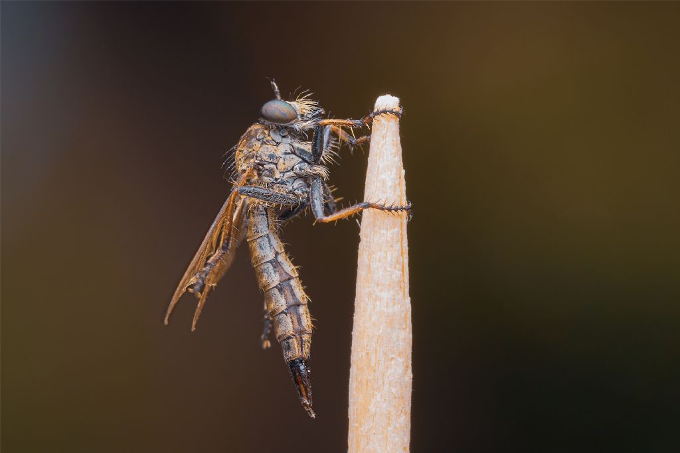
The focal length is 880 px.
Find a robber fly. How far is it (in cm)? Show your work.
Location: (265, 208)
Edges: (263, 347), (301, 97)
Size in pixels = sqrt((301 - 263)^2 + (347 - 97)^2) = 253 px
True size: about 1.2 cm
Depth = focal length * true size / size in pixels = 880 * 1.2 / 253 = 4.2 cm
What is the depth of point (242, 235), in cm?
4.4
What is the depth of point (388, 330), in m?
0.030
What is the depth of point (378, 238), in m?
0.031
